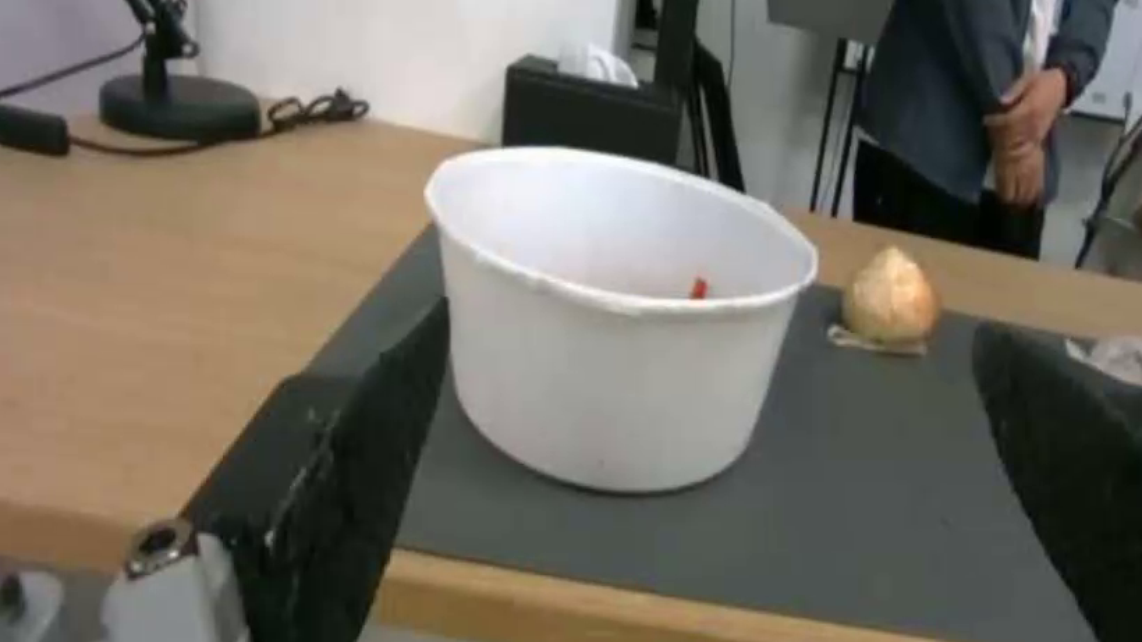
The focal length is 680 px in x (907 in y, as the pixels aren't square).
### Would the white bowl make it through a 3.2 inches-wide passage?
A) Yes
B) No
B

